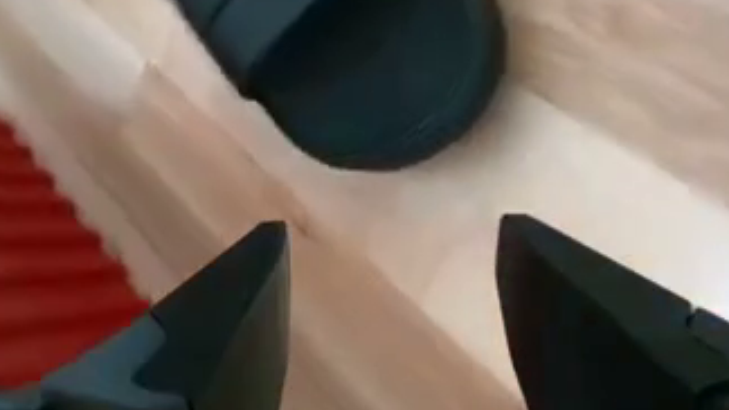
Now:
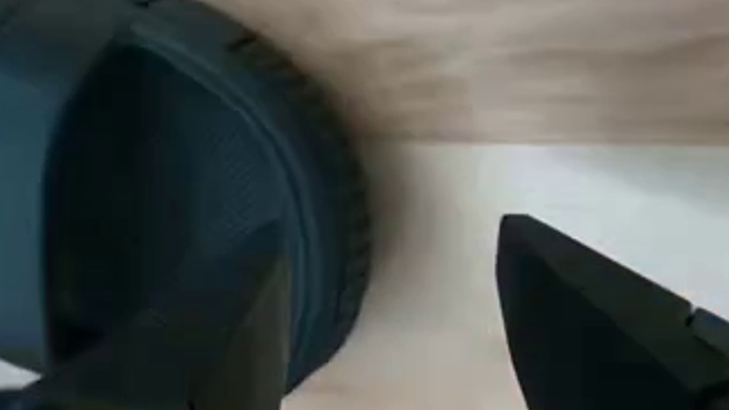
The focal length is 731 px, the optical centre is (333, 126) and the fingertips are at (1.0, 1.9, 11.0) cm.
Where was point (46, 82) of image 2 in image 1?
out of view
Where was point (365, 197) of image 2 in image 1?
[487, 101]
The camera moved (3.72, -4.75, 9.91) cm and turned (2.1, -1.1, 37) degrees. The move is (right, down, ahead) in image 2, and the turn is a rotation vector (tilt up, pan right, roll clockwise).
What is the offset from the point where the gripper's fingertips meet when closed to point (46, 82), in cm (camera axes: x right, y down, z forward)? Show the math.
Same point in image 1: out of view, so can't triangulate
Estimated depth ≈ 14.8 cm
Right of the camera = (x - centre x) * depth / focal length = (46 - 333) * 14.8 / 731 = -5.8 cm
Down from the camera = (y - centre y) * depth / focal length = (82 - 126) * 14.8 / 731 = -0.9 cm
Offset = (right, down, depth) - fingertips = (-5.8, -0.9, 14.8) - (1.0, 1.9, 11.0) = (-6.8, -2.8, 3.8) cm
Between the fingers? no
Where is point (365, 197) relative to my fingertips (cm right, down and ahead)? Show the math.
Same point in image 1: (487, 101)
Lens distortion: small
Without the rotation = (487, 101) rotated by (-2.1, 1.1, -37) degrees = (462, 34)
Parallax in y = 34 - 197 = -163 px
Pixels from centre = 34 - 126 = -92 px
Depth = (focal length * move down - pixels from centre * move ahead) / parallax = (731 * (-4.75) - (-92) * 9.91) / (-163) = (-3472.25 - (-911.72)) / (-163) = -2560.53 / (-163) = 15.7 cm
Right of the camera = (x - centre x) * depth / focal length = (365 - 333) * 15.7 / 731 = 0.7 cm
Down from the camera = (y - centre y) * depth / focal length = (197 - 126) * 15.7 / 731 = 1.5 cm
Offset = (right, down, depth) - fingertips = (0.7, 1.5, 15.7) - (1.0, 1.9, 11.0) = (-0.3, -0.4, 4.7) cm
Between the fingers? no
